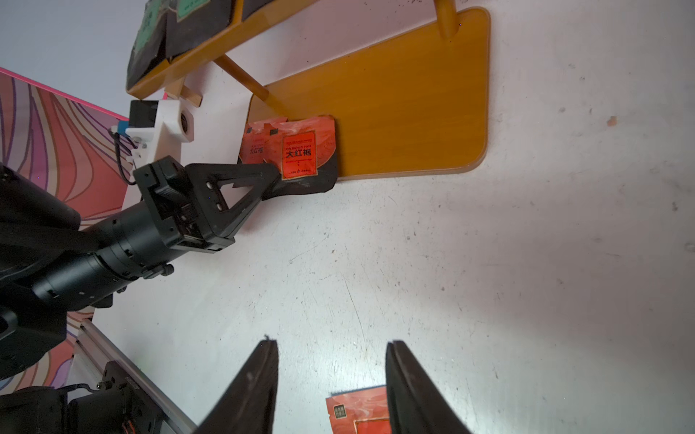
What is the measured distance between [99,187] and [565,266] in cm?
82.3

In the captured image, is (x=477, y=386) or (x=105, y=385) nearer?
(x=477, y=386)

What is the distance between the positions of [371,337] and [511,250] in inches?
4.88

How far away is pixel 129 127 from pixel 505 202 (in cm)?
33.0

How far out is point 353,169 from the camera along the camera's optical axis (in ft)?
0.791

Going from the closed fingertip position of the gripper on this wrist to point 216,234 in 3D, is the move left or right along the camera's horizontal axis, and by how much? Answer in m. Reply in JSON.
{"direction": "left", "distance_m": 0.107}

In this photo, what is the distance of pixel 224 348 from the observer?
0.975 feet

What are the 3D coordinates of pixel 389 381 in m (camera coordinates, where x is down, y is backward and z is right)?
(0.057, -0.090, 0.020)

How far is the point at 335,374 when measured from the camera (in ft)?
0.713

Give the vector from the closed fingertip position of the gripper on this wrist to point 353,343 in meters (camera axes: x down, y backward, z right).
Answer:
(0.053, -0.119, 0.015)

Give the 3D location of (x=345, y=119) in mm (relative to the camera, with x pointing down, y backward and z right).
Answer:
(-96, -259, 11)

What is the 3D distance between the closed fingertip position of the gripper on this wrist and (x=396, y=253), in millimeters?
128

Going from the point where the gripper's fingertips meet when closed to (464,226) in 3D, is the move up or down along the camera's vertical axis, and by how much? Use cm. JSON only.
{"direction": "up", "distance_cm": 4.4}

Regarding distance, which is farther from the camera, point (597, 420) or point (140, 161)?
point (140, 161)

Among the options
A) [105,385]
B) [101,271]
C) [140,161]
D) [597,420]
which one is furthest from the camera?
[105,385]

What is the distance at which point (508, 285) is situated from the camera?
0.546 feet

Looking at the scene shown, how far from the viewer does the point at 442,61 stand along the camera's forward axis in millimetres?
215

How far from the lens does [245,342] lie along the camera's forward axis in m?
0.281

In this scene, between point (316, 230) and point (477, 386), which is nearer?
point (477, 386)

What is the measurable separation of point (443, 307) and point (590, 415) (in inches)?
3.41

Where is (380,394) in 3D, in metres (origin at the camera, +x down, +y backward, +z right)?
(0.131, -0.193, 0.036)

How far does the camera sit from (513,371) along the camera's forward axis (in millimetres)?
156

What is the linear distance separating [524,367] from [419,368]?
13.0 cm

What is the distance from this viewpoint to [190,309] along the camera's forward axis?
349 mm

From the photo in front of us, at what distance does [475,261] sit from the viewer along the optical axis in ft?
0.589

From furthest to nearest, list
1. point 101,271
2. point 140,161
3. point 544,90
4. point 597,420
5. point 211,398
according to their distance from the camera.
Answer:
point 211,398, point 140,161, point 101,271, point 544,90, point 597,420

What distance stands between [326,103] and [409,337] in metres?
0.237
